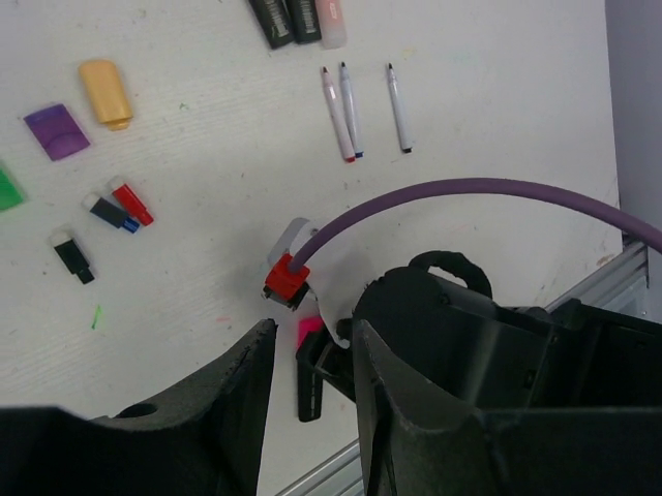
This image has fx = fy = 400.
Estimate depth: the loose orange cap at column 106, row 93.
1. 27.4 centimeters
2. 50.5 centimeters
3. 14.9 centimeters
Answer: 1.
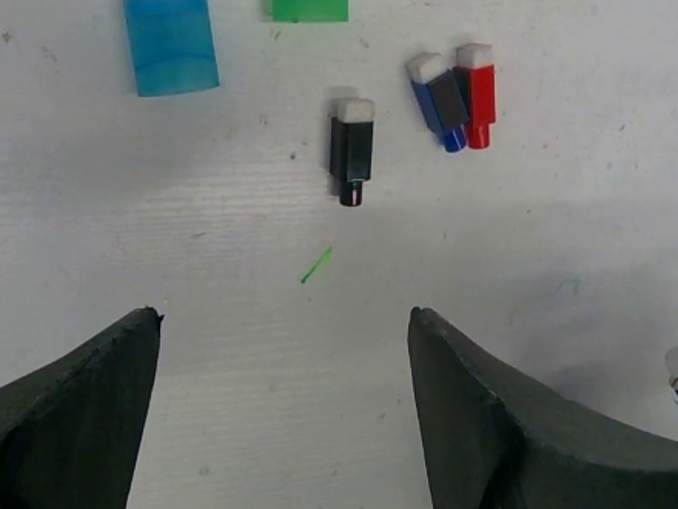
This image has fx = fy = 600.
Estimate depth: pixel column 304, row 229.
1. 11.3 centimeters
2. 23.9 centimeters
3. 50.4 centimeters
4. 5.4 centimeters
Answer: 2.
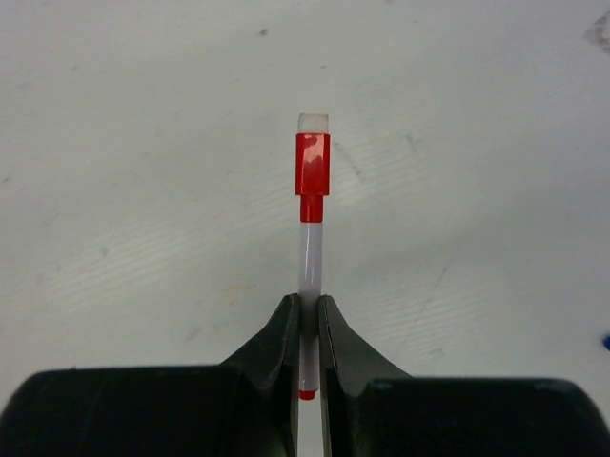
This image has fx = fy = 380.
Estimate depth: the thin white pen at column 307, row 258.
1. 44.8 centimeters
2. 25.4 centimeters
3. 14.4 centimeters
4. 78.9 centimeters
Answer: 3.
